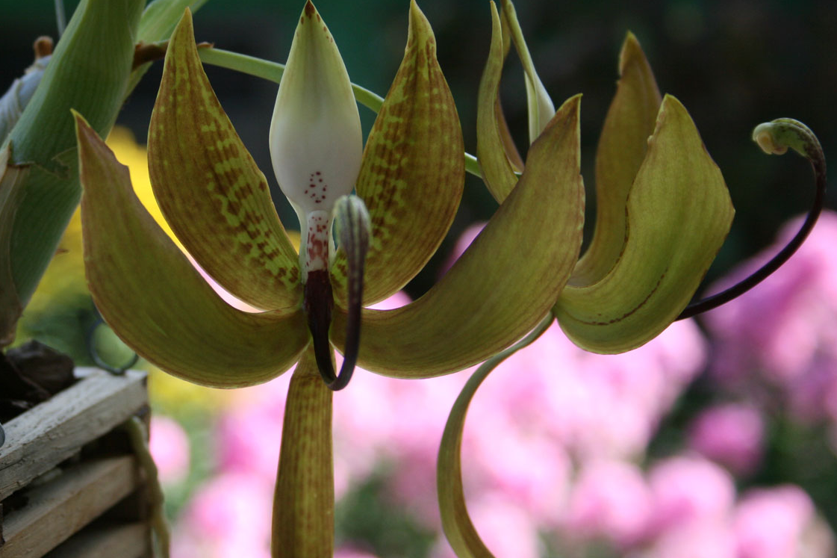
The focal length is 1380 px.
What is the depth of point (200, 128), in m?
0.244
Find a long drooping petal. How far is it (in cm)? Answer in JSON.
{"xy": [305, 504], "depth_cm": 26.0}
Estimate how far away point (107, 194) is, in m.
0.227
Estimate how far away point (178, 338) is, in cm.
23.8
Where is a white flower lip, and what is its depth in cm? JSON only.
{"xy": [315, 122], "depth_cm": 24.2}
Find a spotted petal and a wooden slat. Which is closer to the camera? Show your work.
Spotted petal: pixel (408, 170), depth ≈ 24.8 cm
Wooden slat: pixel (37, 444), depth ≈ 28.6 cm
Comparison: 24.8 < 28.6
Closer: spotted petal
